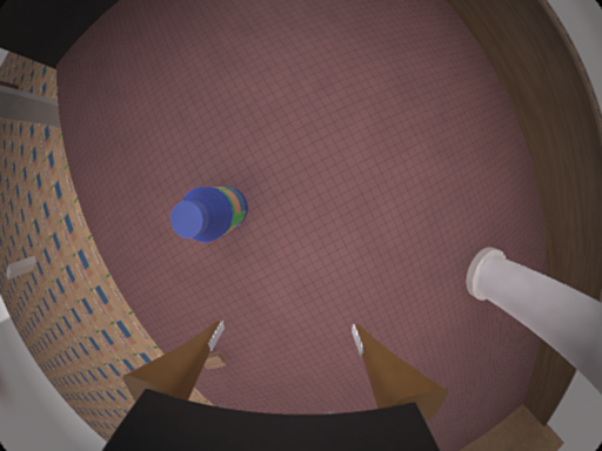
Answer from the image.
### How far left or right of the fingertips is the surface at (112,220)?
Just about 29.3 cm left.

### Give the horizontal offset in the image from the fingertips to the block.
Best guess: 12.6 cm left.

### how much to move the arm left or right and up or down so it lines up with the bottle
Go 6.9 cm left and 6.4 cm up.

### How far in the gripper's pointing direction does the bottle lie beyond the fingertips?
Roughly 6.3 cm ahead of the tips.

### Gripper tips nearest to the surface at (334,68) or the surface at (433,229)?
The surface at (433,229) is the closer one.

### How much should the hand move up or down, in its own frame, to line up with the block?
The block is 17.5 cm down.

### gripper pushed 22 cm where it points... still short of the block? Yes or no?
no

